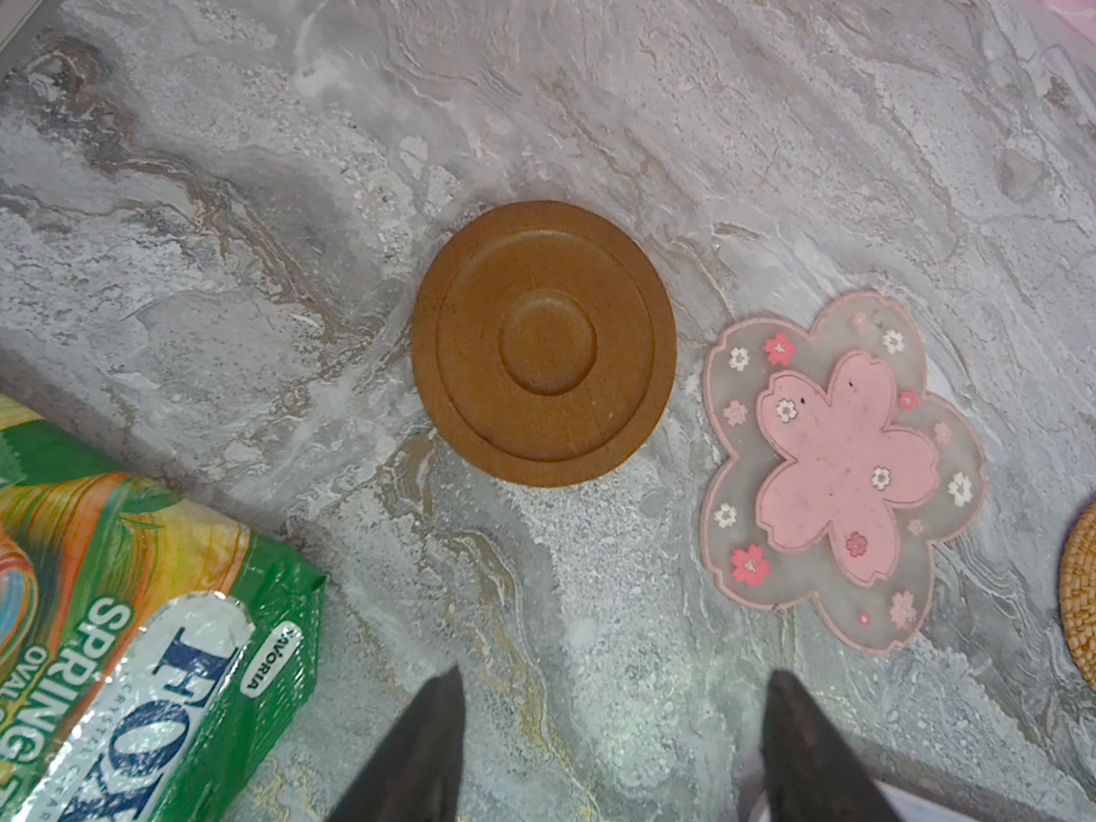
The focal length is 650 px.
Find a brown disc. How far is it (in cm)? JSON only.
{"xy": [540, 326], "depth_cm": 26.5}
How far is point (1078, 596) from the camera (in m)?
0.322
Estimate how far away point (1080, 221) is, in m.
0.368
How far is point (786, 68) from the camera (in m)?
0.327
